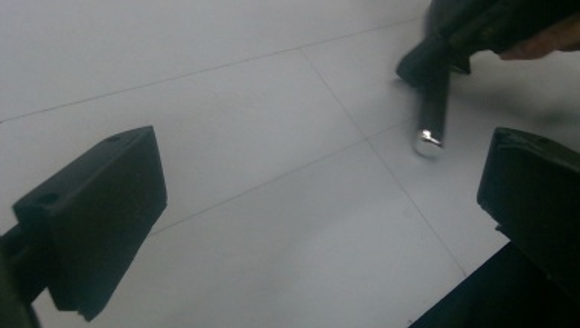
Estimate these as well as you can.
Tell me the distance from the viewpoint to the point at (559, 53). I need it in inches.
13.8
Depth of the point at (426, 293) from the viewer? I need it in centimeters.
18.7
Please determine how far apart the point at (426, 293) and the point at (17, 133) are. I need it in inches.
9.5
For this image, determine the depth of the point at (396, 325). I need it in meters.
0.174
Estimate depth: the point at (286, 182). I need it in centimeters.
20.3
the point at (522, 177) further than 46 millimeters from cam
yes
